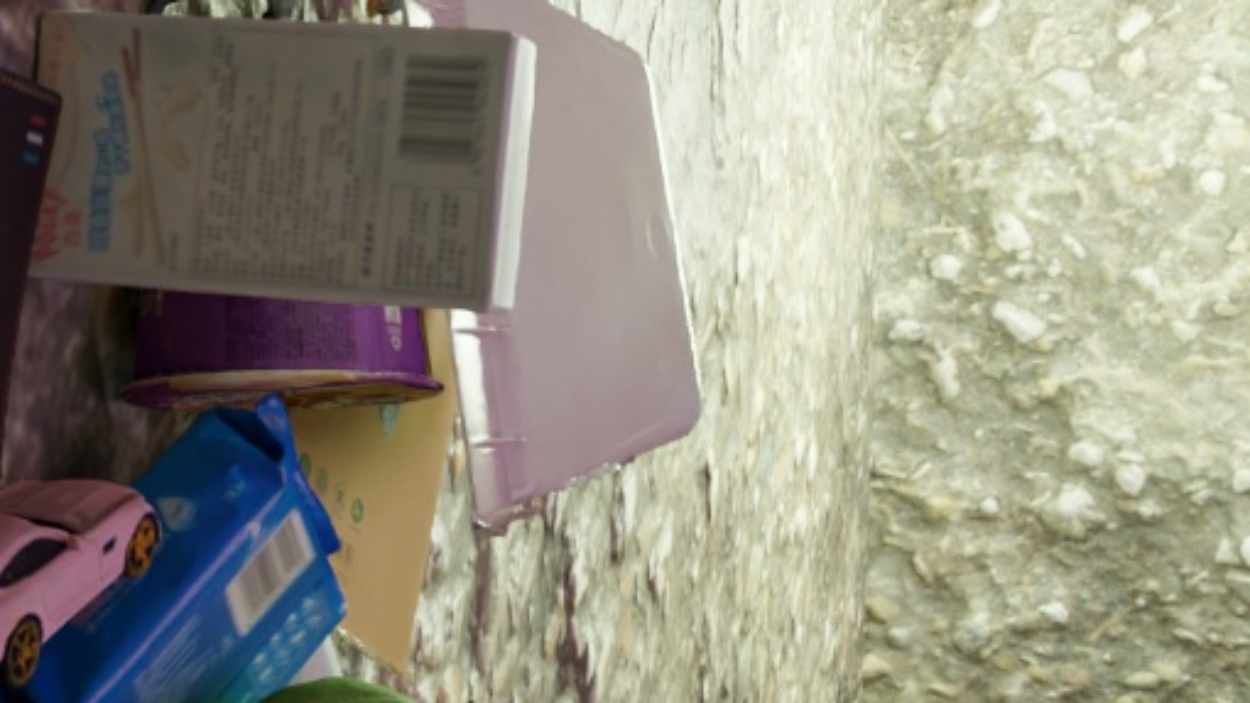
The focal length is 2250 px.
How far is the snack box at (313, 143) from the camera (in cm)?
69.2
